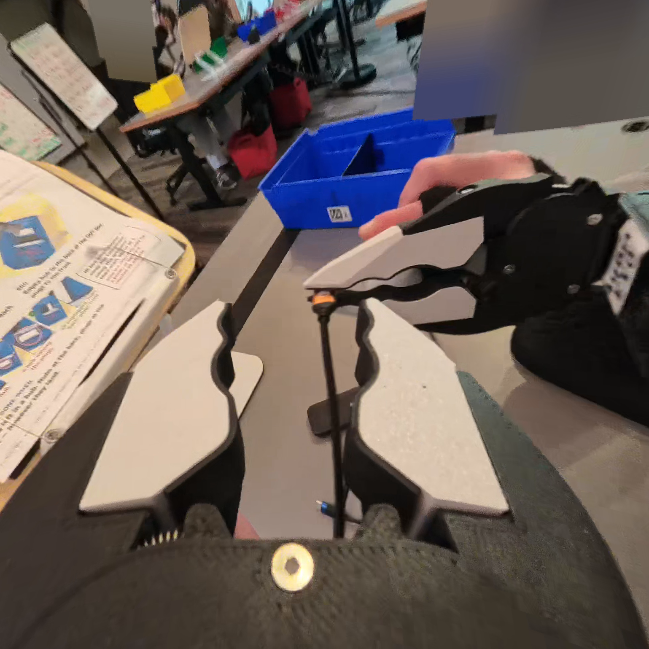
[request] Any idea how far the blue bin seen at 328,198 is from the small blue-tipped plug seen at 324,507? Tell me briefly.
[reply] It's about 18.4 inches.
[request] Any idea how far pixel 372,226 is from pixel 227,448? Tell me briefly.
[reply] It's about 7.5 inches.
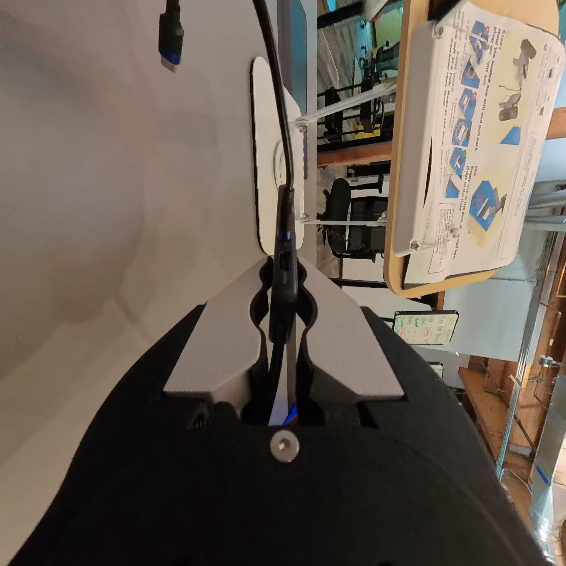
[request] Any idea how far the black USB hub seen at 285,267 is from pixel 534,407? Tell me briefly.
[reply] It's about 235.3 inches.
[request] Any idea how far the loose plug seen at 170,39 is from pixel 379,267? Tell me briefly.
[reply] It's about 175.2 inches.
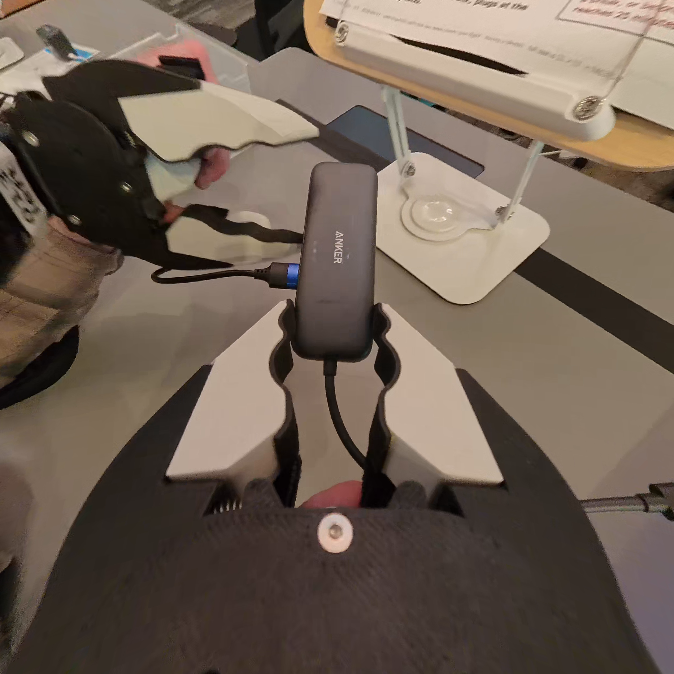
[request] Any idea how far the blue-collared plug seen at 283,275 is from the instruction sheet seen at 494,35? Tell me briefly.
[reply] It's about 8.1 inches.
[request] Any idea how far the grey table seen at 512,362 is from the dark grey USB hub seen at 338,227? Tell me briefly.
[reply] It's about 9.2 inches.
